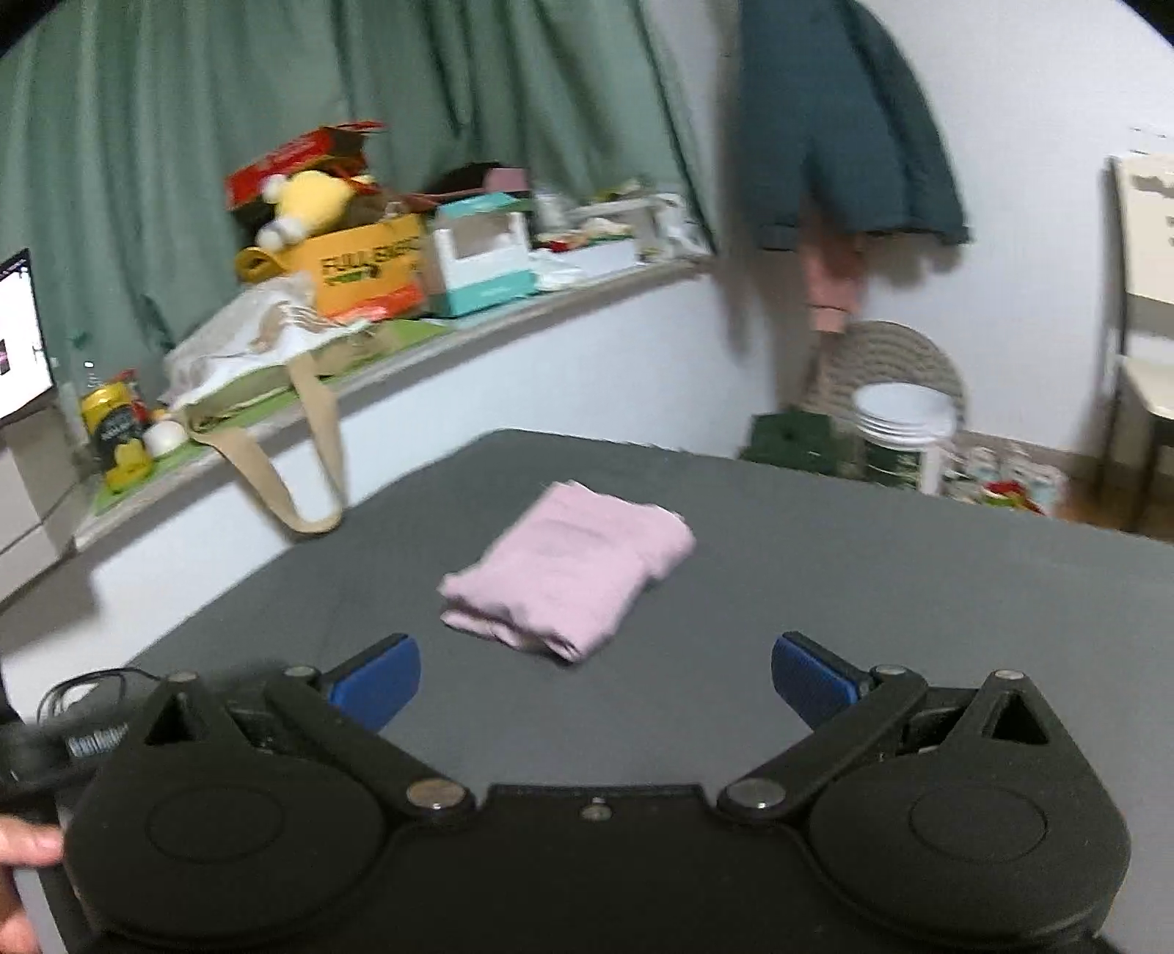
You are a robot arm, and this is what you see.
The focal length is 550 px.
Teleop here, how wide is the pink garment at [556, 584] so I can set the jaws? About 16.6 cm.
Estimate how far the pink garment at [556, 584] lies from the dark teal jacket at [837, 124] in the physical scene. Just about 106.8 cm.
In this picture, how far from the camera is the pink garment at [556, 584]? Estimated at 37.4 cm.
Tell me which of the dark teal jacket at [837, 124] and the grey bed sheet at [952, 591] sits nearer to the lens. The grey bed sheet, by the look of it.
